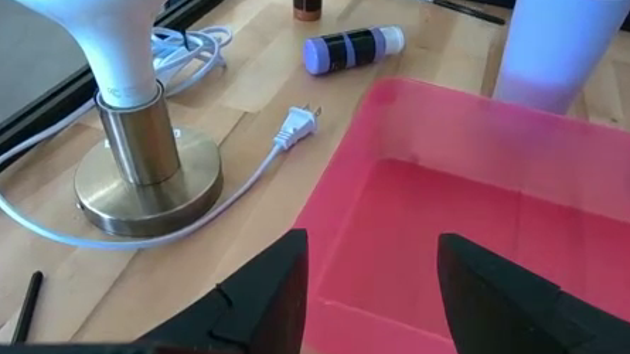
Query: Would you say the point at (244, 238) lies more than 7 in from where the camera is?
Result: Yes.
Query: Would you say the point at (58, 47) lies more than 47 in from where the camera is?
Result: Yes.
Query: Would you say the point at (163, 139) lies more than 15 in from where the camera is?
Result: No.
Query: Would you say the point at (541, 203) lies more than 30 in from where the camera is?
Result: No.
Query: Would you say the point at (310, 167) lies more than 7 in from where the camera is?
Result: Yes.
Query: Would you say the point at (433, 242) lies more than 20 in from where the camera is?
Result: No.
